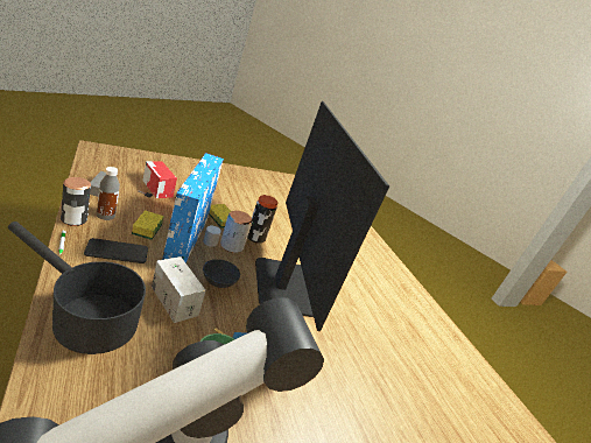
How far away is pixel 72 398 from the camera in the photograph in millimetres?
694

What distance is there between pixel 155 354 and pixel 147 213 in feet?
1.608

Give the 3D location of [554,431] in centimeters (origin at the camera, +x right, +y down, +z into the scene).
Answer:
(121.2, 98.7, 200.8)

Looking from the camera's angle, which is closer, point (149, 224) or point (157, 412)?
point (157, 412)

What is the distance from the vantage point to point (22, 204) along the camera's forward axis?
2.110 meters

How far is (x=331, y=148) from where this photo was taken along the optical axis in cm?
101.0

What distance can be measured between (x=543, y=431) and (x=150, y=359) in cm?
93.1

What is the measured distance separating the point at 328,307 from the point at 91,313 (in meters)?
0.502

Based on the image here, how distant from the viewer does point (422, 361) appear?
3.551ft

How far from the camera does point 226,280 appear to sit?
1.090 metres

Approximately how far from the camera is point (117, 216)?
1178mm

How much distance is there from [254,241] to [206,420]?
0.732 m

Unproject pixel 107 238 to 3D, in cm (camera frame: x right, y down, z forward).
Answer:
(-51.4, 4.6, 107.9)

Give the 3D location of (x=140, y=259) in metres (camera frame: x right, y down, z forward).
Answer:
(-0.406, 0.099, 1.039)

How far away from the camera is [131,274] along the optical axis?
872mm

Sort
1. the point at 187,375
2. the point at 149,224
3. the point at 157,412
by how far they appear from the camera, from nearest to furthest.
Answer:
the point at 157,412 < the point at 187,375 < the point at 149,224

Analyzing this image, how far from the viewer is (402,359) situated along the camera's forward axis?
1.064 meters

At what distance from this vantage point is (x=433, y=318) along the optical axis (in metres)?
1.268

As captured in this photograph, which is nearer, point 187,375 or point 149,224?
point 187,375

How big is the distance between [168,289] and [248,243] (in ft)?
1.346

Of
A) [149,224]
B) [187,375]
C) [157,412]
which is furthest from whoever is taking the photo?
[149,224]

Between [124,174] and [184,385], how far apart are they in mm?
1050
